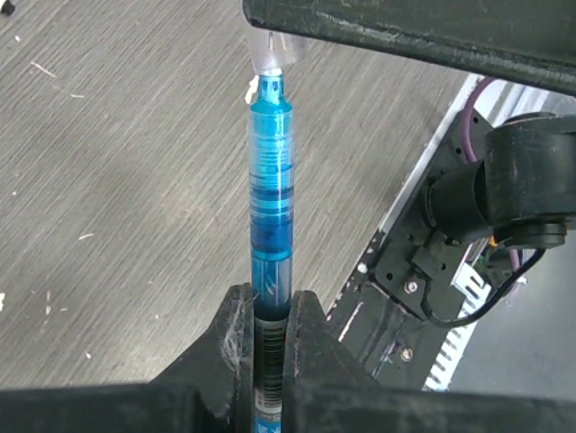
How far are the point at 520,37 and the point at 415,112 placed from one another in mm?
392

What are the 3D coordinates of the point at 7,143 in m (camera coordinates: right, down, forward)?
(-0.178, -0.046, 0.325)

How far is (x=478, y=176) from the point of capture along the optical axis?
403mm

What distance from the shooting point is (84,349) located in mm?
324

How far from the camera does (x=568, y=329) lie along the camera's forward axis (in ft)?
1.682

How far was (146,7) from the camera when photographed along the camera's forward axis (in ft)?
1.249

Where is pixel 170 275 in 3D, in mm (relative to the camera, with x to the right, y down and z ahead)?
(-81, 40, 356)

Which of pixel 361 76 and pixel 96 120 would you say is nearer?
pixel 96 120

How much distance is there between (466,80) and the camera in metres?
0.509

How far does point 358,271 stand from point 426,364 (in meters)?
0.098

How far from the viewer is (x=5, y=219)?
317 mm

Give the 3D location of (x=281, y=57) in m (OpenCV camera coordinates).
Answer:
(-0.001, -0.030, 0.100)

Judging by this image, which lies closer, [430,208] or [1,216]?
[1,216]

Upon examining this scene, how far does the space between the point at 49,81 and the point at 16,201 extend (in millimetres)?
83

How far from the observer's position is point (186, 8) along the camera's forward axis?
39.4 centimetres

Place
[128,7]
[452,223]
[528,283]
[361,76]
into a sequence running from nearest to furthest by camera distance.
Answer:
[128,7], [452,223], [361,76], [528,283]

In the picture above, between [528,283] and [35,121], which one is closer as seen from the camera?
[35,121]

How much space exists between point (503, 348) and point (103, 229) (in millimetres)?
361

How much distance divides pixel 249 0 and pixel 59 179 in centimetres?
28.4

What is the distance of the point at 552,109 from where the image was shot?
1.817 ft

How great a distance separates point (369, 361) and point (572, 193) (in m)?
0.190

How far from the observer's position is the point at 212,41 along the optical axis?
0.399 metres

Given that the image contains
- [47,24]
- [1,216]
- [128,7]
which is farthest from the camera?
[128,7]
